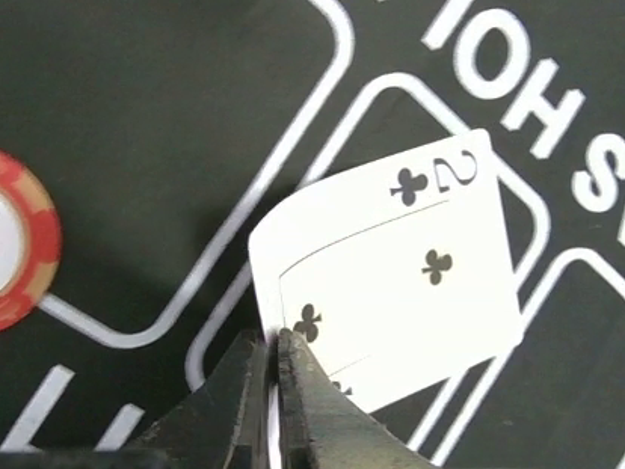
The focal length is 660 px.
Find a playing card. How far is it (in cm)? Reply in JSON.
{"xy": [379, 249], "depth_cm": 16.2}
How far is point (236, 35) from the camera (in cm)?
14.6
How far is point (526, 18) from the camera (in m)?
0.173
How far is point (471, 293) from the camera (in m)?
0.175
